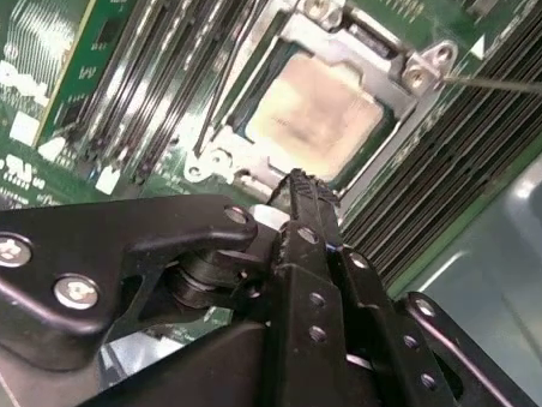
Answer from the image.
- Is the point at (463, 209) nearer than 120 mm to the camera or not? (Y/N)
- N
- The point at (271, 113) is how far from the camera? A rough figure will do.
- 185 mm
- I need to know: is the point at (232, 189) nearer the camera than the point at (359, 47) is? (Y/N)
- N
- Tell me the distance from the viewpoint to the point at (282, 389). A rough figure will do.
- 66 mm
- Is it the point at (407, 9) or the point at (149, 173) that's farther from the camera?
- The point at (149, 173)
